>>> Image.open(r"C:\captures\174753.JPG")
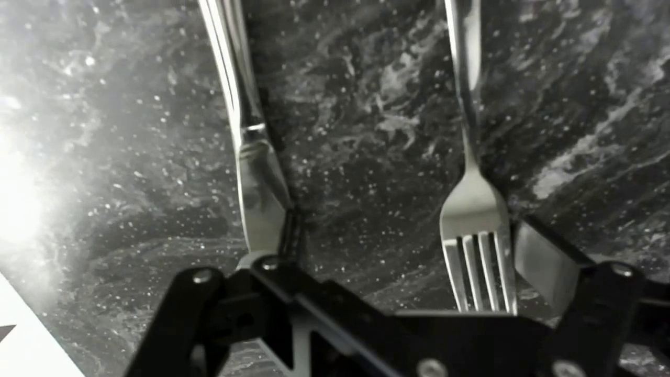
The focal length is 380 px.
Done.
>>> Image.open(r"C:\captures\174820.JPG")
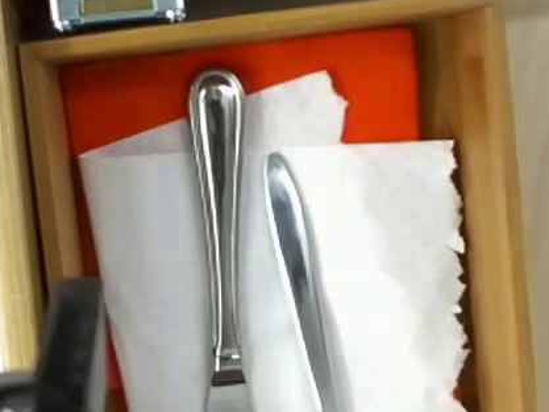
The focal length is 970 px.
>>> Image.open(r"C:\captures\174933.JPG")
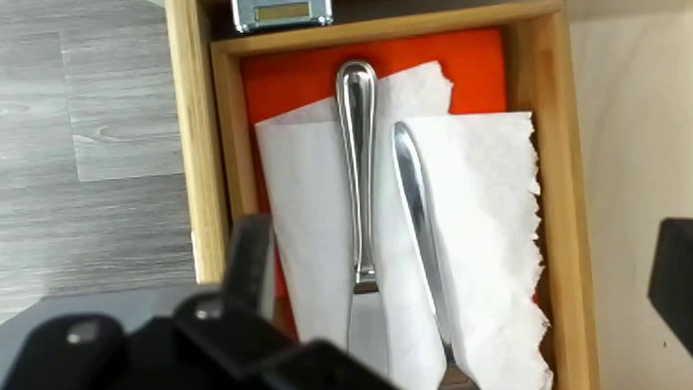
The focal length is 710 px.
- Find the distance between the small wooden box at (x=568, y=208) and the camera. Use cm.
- Approx. 33.0 cm.
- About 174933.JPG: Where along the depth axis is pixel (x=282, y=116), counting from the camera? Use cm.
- Approx. 35.1 cm.
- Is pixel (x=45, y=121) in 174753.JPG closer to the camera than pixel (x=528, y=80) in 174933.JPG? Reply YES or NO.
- YES.
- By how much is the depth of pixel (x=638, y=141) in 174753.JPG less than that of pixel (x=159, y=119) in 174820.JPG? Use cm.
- 21.7 cm.
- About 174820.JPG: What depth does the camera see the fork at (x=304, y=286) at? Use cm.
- Approx. 35.6 cm.
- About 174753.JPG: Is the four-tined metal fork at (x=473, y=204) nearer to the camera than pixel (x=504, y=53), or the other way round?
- Pixel (x=504, y=53).
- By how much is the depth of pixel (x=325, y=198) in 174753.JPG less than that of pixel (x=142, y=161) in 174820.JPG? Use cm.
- 19.2 cm.
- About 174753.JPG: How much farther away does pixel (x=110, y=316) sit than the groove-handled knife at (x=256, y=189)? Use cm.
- Approx. 5.3 cm.
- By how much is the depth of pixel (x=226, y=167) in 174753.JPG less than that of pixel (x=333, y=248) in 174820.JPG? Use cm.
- 20.5 cm.
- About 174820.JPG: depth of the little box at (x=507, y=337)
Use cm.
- Approx. 34.0 cm.
